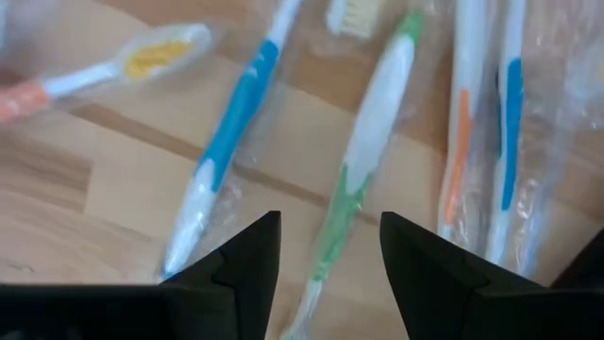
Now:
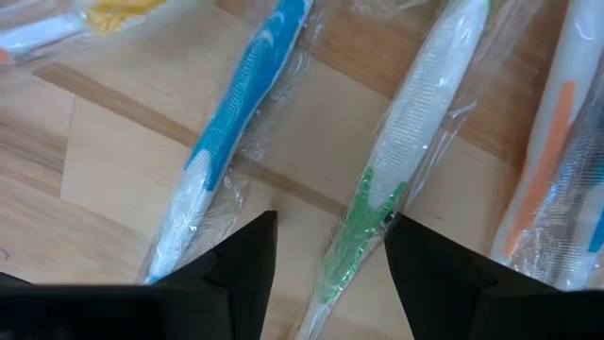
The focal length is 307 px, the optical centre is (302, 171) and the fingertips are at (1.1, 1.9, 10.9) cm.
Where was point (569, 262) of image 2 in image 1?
[491, 219]
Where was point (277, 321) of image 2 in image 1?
[280, 305]
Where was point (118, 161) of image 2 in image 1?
[136, 177]
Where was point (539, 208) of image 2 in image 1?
[462, 182]
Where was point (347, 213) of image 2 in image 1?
[330, 202]
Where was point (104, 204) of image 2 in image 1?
[123, 215]
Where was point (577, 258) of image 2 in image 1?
[495, 216]
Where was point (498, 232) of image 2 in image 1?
[439, 204]
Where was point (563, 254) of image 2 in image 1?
[484, 214]
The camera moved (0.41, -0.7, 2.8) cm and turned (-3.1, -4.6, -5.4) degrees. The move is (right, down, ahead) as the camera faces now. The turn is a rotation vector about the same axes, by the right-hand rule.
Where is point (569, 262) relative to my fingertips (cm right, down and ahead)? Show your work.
In image 1: (491, 219)
Lens distortion: small
Without the rotation = (491, 219) rotated by (3.1, 4.6, 5.4) degrees = (520, 224)
Parallax in x = 520 − 569 = -49 px
Pixels from centre = 520 − 302 = 218 px
Depth = (focal length × move right − pixels from centre × move ahead) / parallax = (307 × 0.41 − 218 × 2.8) / (-49) = (125.87 − 610.4) / (-49) = -484.53 / (-49) = 9.9 cm
Right of the camera = (x − centre x) × depth / focal length = (569 − 302) × 9.9 / 307 = 8.6 cm
Down from the camera = (y − centre y) × depth / focal length = (262 − 171) × 9.9 / 307 = 2.9 cm
Offset = (right, down, depth) − fingertips = (8.6, 2.9, 9.9) − (1.1, 1.9, 10.9) = (7.5, 1.0, -1.0) cm
Would the fingertips close on that exact spot? no
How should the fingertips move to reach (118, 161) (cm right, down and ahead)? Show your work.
In image 1: (136, 177)
Lens distortion: small
Without the rotation = (136, 177) rotated by (3.1, 4.6, 5.4) degrees = (167, 147)
Parallax in x = 167 − 118 = 49 px
Pixels from centre = 167 − 302 = -135 px
Depth = (focal length × move right − pixels from centre × move ahead) / parallax = (307 × 0.41 − (-135) × 2.8) / 49 = (125.87 − (-378)) / 49 = 503.87 / 49 = 10.3 cm
Right of the camera = (x − centre x) × depth / focal length = (118 − 302) × 10.3 / 307 = -6.2 cm
Down from the camera = (y − centre y) × depth / focal length = (161 − 171) × 10.3 / 307 = -0.3 cm
Offset = (right, down, depth) − fingertips = (-6.2, -0.3, 10.3) − (1.1, 1.9, 10.9) = (-7.3, -2.2, -0.6) cm
Would the fingertips close on that exact spot? no
